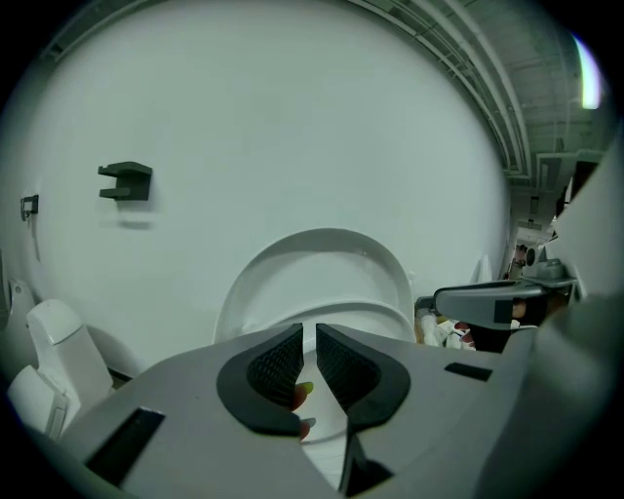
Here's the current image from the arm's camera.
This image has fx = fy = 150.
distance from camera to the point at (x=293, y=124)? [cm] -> Around 36.1cm
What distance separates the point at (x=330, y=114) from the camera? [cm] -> Around 38.1cm
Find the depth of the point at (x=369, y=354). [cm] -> Around 5.8cm
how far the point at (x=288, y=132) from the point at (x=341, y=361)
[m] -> Around 0.516m
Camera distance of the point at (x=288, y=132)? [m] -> Around 0.363m
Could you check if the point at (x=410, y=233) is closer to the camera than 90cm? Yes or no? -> Yes
